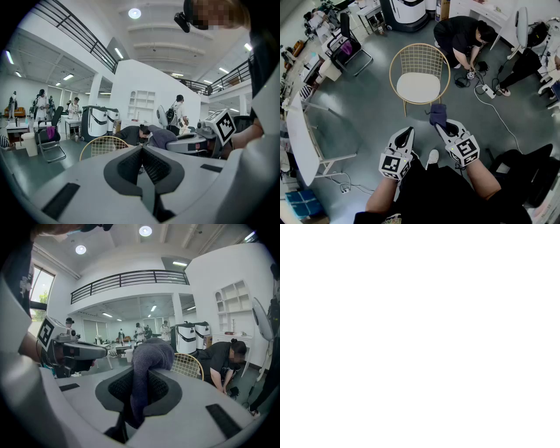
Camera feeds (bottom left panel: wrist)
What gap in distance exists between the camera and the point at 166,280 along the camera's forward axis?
2.381 meters

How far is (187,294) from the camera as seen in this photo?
89.33 inches

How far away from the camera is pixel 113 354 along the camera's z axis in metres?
2.782

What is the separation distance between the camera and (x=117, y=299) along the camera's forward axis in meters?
2.477

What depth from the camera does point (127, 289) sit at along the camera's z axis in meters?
2.275

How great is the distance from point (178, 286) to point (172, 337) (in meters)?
2.178

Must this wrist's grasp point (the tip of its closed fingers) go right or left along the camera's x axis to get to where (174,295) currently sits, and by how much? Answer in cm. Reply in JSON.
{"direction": "right", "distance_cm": 135.8}

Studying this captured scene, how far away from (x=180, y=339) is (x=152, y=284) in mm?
2239

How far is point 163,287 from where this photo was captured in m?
2.234

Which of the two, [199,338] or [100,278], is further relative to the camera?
[100,278]

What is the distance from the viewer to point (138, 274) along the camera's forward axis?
2326 millimetres

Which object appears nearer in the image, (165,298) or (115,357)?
(115,357)

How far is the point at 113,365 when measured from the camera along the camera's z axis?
1967mm

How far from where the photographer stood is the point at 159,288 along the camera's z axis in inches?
88.49

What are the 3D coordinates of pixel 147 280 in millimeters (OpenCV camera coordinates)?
(307, -2296, 2409)

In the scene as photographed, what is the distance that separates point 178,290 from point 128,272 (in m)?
2.284

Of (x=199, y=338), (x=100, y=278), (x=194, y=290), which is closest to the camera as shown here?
(x=199, y=338)

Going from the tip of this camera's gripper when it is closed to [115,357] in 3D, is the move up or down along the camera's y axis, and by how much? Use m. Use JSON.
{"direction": "down", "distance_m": 0.965}

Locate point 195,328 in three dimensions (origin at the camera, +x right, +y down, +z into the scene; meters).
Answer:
(1.776, -0.194, 1.777)

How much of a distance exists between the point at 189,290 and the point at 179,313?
4.125 feet

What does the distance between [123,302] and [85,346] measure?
3.671 metres

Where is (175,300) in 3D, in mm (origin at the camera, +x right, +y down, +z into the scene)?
(1371, -1330, 2296)

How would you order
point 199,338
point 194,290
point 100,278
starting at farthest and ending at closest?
point 100,278 → point 194,290 → point 199,338

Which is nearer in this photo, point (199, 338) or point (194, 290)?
point (199, 338)

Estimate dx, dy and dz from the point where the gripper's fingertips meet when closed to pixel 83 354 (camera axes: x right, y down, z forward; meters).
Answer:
(-0.130, -0.004, 0.022)

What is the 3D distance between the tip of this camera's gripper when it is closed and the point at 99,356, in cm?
10.5

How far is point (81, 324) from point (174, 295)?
5.626m
